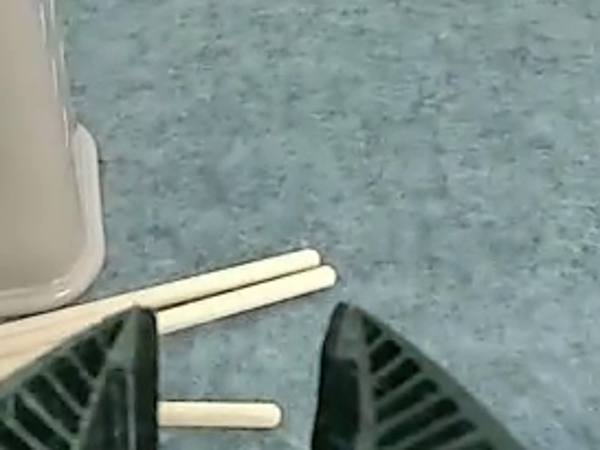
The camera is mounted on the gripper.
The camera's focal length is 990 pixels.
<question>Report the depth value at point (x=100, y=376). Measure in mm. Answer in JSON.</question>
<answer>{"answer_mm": 117}</answer>
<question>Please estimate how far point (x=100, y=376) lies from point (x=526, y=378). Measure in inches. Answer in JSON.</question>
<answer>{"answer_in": 5.9}</answer>
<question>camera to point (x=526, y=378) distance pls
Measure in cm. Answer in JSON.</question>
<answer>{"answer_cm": 24.4}</answer>
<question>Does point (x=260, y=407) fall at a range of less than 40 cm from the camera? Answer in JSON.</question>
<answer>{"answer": true}</answer>
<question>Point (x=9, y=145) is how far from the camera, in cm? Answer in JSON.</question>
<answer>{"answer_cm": 21.7}</answer>
